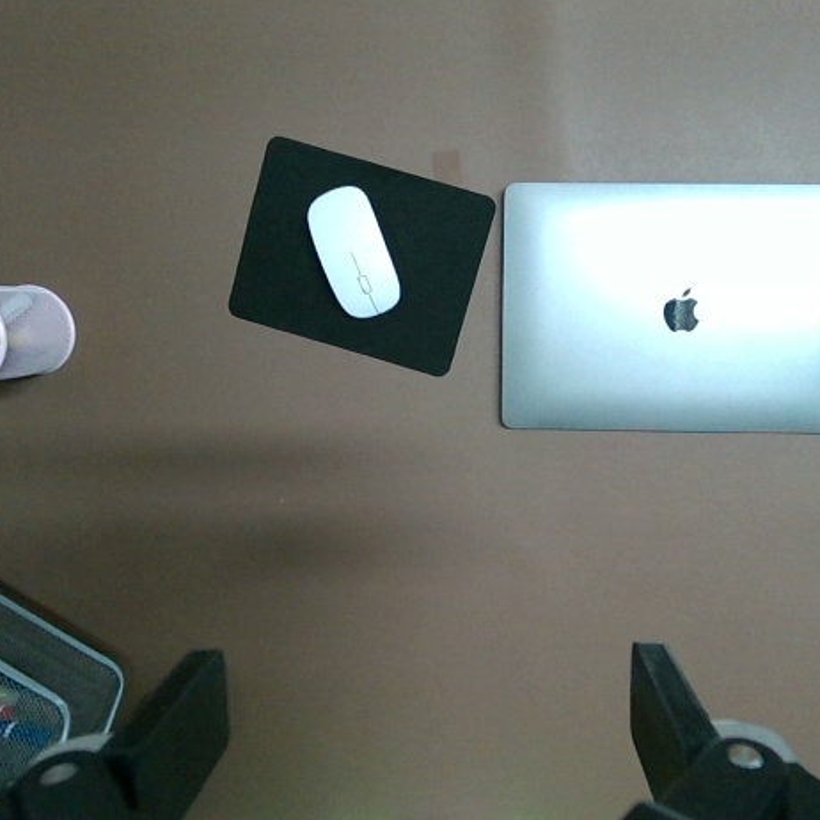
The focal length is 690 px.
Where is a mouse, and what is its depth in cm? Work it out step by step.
Pixel: (357, 265)
Edge pixels: (329, 190), (376, 315)
Span in the image = sqrt((376 - 329)^2 + (315 - 190)^2) = 134 px
Real span ≈ 11.1 cm
Depth = focal length * real span / span in the image = 690 * 11.1 / 134 = 57.2 cm
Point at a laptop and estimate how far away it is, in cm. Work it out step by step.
Pixel: (670, 306)
Edge pixels: (682, 430), (684, 185)
Span in the image = sqrt((684 - 682)^2 + (430 - 185)^2) = 245 px
Real span ≈ 20.9 cm
Depth = focal length * real span / span in the image = 690 * 20.9 / 245 = 58.9 cm
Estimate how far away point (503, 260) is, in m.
0.592
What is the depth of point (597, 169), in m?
0.582
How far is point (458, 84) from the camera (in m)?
0.578
